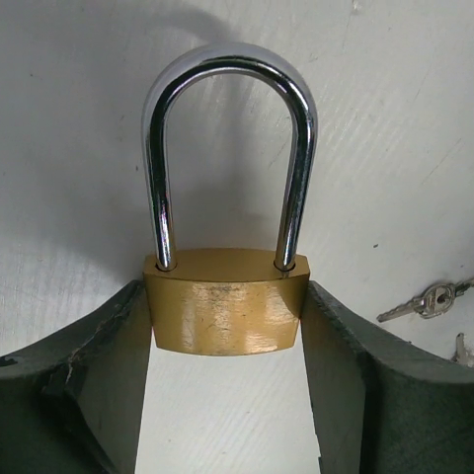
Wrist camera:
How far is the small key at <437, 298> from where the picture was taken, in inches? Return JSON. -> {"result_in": 8.7}
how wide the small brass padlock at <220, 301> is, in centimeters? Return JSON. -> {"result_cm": 4.6}
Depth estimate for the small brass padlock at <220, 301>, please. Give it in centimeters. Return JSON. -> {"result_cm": 12.5}
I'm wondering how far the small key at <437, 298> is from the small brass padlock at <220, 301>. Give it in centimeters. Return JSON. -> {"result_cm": 15.6}
